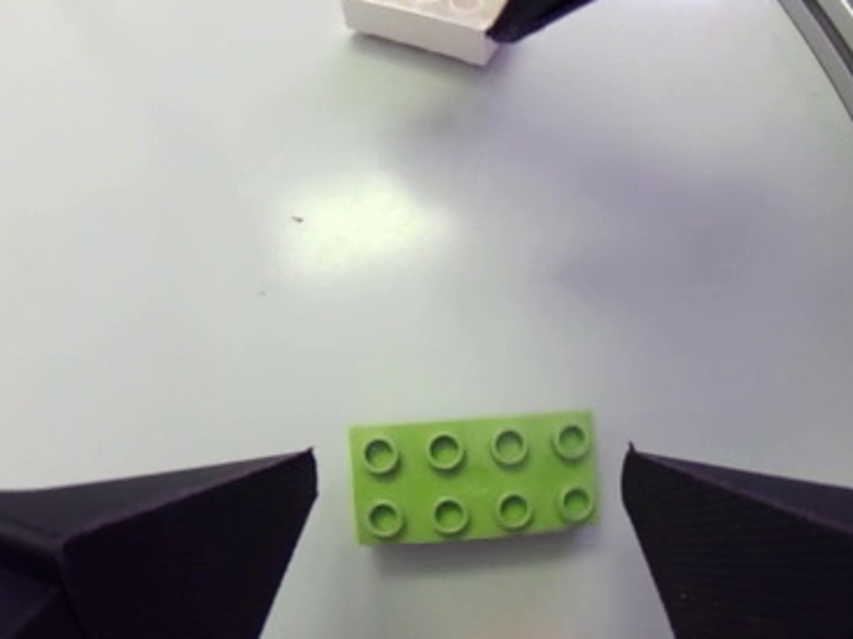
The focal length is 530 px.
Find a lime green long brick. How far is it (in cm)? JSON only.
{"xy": [471, 481], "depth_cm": 12.8}
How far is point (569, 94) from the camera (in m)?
0.189
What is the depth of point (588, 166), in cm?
17.9
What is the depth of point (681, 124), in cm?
18.7
